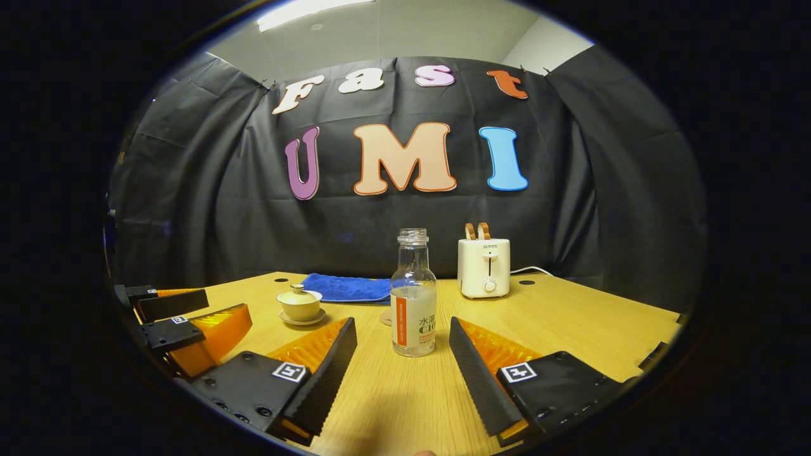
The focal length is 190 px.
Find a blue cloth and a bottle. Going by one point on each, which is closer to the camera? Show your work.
Blue cloth: pixel (339, 289), depth ≈ 48.5 cm
Bottle: pixel (412, 279), depth ≈ 23.5 cm
Comparison: 23.5 < 48.5
Answer: bottle
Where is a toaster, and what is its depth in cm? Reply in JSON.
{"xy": [483, 266], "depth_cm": 43.9}
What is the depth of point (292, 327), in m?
0.282
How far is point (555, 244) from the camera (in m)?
0.617
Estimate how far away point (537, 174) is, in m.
0.570
